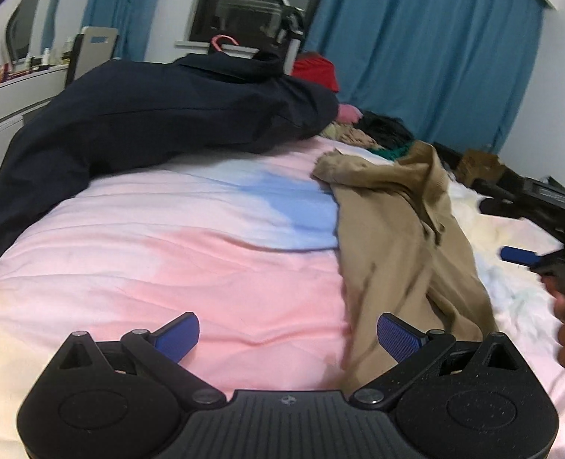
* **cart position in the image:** cart not visible
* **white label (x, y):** no white label in this image
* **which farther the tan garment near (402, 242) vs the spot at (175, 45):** the spot at (175, 45)
